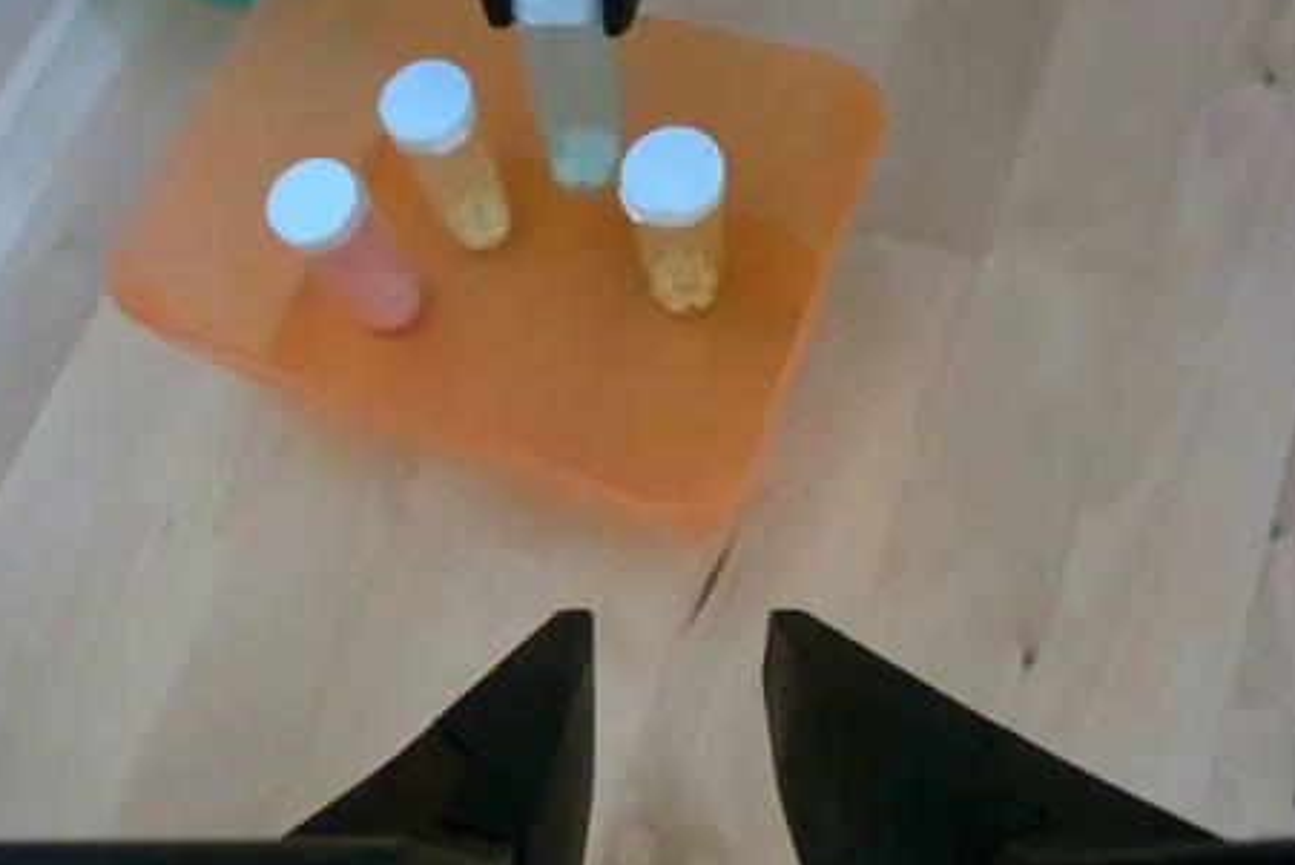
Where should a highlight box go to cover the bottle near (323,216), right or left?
left
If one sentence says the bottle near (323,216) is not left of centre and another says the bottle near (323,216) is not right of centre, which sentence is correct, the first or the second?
the second
